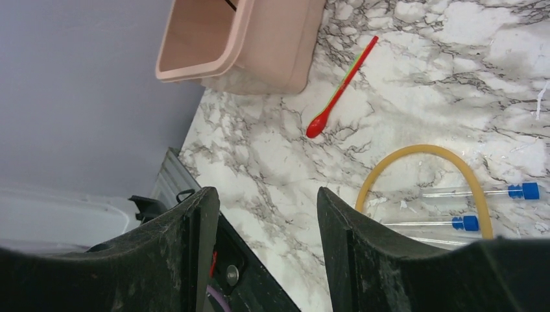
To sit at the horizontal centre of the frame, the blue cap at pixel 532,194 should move left.
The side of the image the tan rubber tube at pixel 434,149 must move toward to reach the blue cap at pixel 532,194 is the right.
